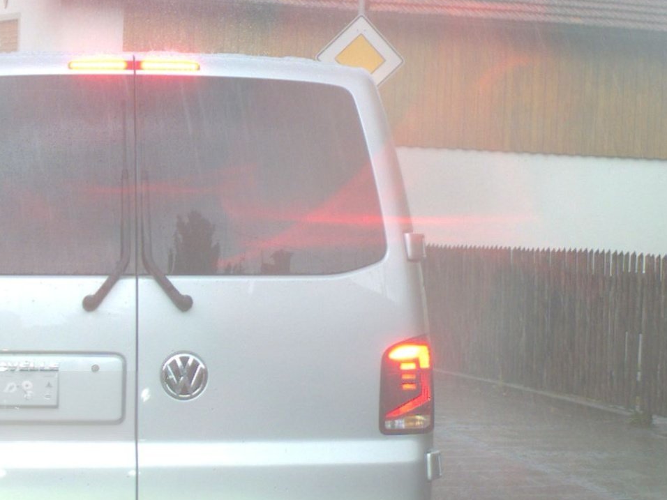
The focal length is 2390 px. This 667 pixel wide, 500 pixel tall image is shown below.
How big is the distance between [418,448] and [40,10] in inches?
1309

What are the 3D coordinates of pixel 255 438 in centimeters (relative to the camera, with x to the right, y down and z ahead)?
(-22, 53, 671)

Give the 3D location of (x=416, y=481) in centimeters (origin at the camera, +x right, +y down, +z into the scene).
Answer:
(23, 64, 668)

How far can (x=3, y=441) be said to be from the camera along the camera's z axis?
665 cm

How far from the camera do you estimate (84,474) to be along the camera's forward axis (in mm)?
6642

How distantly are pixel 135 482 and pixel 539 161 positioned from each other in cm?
3504

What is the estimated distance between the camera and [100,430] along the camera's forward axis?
6643 millimetres

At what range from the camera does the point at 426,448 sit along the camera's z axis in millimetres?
6777

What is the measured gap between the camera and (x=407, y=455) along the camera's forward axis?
6766mm

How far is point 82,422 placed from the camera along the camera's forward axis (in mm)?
6630

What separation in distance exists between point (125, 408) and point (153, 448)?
139 millimetres

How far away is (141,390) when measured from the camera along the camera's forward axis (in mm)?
6601

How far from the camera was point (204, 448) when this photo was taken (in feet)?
22.0

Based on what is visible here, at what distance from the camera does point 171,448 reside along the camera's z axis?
6660 mm

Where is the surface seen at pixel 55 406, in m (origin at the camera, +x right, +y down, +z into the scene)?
(-0.78, 0.44, 6.65)
